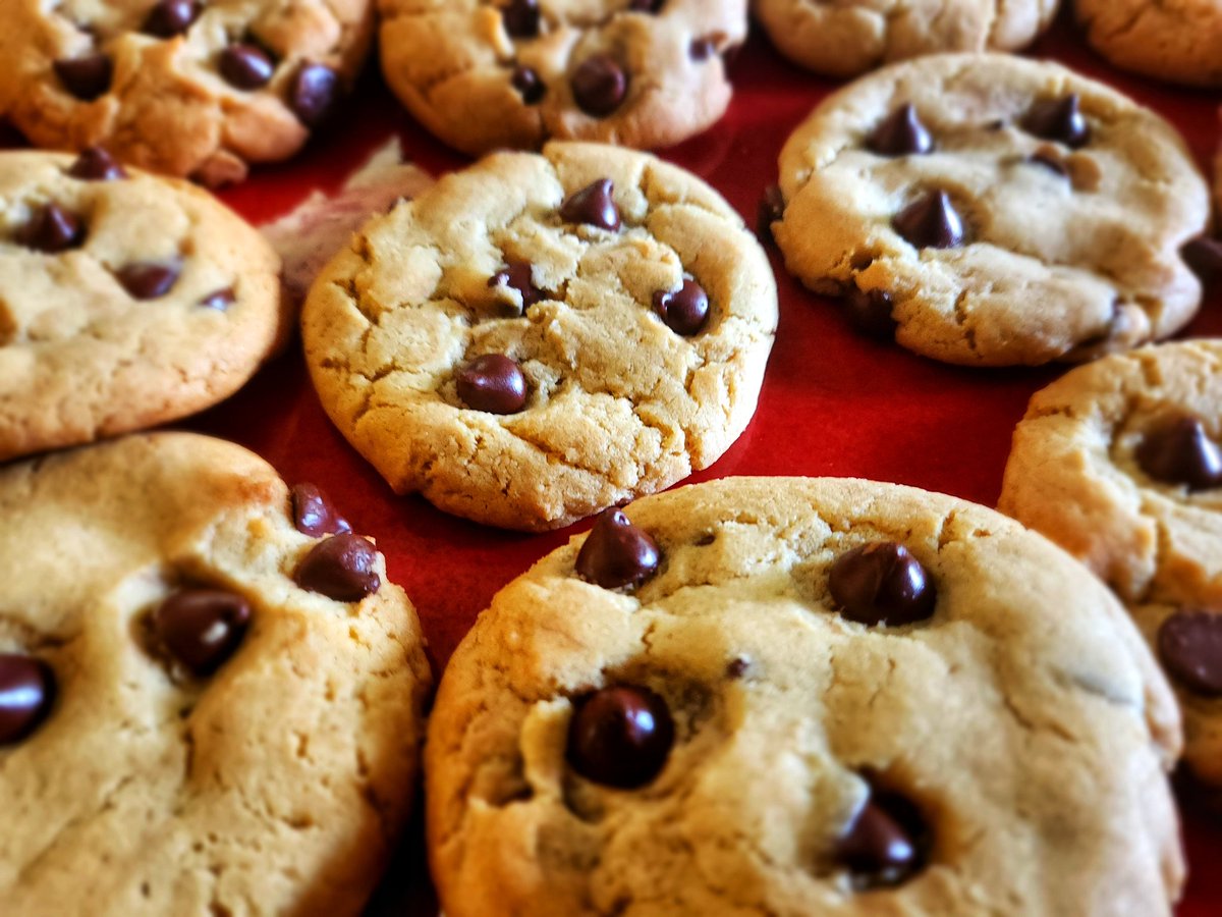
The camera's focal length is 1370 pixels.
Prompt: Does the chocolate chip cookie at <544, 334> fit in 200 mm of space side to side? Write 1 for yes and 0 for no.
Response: 1

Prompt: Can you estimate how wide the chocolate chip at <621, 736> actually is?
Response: Looks like 11 mm.

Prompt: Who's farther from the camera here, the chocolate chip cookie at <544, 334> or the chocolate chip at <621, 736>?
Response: That's the chocolate chip cookie.

